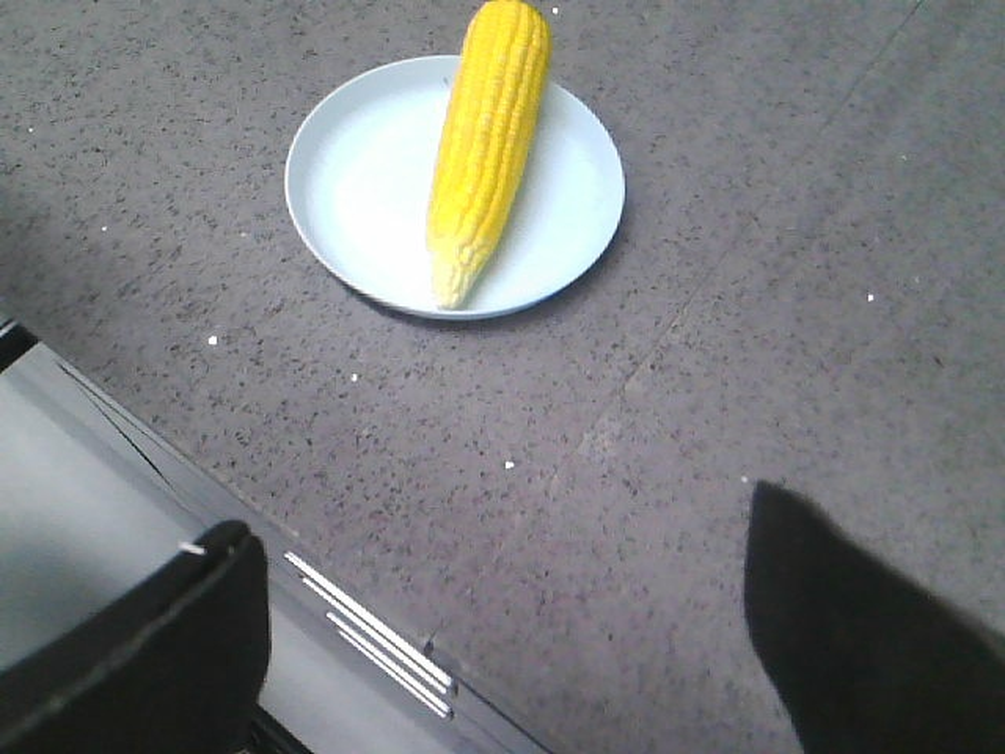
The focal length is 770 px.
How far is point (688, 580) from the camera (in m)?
0.346
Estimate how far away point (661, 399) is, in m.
0.387
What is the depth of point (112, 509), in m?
1.149
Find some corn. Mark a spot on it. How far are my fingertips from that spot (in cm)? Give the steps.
Where the fingertips would meet: at (517, 571), depth ≈ 11.7 cm
Corn: at (497, 93), depth ≈ 40.0 cm
Ahead = object depth - fingertip depth = 40.0 - 11.7 = 28.3 cm
Right of the fingertips ≈ -0.3 cm
Down from the fingertips ≈ -16.9 cm
Total distance = √(ahead² + right² + down²) = √(28.3² + (-0.3)² + (-16.9)²) = 33.0 cm
